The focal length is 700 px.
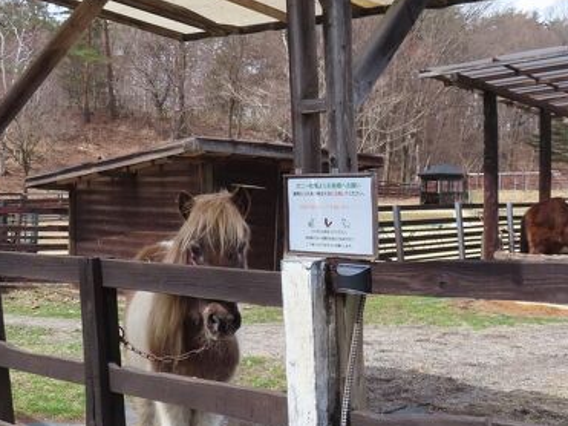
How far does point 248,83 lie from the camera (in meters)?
35.5

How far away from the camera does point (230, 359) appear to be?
12.9ft

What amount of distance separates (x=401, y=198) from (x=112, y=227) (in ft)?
71.9

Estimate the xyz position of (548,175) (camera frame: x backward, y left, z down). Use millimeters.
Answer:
(-12985, -5002, -711)

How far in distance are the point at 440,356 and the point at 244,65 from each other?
29717 mm

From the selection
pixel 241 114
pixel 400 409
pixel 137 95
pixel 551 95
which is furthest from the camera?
pixel 137 95

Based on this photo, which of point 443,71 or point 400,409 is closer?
point 400,409

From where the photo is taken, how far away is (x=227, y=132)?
41.7 meters

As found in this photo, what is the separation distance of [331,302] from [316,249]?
0.67 ft

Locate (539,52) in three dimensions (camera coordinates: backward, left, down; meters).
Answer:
(-9.23, -3.42, -2.14)

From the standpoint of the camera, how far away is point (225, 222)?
3639mm

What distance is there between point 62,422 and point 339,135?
3787 mm

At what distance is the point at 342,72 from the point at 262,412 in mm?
1393

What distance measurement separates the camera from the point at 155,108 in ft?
159

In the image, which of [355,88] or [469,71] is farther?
[469,71]

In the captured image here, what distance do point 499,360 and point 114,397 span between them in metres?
5.16

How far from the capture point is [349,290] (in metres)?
2.44

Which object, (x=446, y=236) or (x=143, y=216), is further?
(x=446, y=236)

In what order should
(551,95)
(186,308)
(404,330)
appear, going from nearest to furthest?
(186,308) < (404,330) < (551,95)

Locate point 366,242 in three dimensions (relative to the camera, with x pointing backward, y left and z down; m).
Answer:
(-2.37, -0.28, 0.10)

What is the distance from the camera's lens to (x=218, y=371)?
12.7 feet

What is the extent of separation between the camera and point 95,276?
3464 millimetres

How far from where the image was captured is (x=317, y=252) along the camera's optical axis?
8.38 ft
